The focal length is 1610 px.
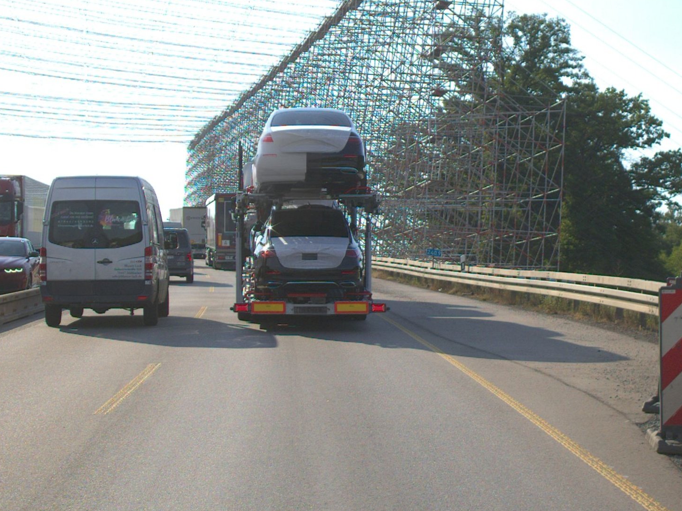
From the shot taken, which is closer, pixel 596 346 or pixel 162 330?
pixel 596 346

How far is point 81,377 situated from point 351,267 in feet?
30.1

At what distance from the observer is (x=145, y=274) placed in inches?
1061

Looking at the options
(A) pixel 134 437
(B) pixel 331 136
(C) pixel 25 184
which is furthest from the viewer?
(C) pixel 25 184

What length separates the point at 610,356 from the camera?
21674 millimetres

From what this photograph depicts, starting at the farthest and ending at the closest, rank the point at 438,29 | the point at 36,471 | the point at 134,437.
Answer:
the point at 438,29, the point at 134,437, the point at 36,471

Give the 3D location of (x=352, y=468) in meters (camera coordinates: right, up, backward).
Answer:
(0.08, -1.43, -10.83)

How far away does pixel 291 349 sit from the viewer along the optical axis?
2227 cm

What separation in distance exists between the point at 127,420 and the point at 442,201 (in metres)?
58.4

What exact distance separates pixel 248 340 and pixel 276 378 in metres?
6.43

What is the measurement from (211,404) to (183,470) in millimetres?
4321

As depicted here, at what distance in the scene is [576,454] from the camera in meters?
11.7

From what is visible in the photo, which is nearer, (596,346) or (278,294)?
(596,346)

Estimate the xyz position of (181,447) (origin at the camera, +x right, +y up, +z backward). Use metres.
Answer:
(-1.16, -1.39, -11.73)

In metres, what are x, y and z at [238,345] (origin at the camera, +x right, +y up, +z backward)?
(-1.48, -1.29, -23.21)

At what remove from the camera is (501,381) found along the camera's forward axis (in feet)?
58.3

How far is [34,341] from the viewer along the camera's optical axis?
23.8 m

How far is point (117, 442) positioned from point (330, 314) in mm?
16264

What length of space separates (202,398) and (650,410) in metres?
4.21

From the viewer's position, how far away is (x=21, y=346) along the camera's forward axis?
22.7 meters

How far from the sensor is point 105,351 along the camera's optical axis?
70.8 ft

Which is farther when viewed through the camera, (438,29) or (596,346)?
(438,29)

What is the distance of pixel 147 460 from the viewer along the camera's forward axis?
11129mm
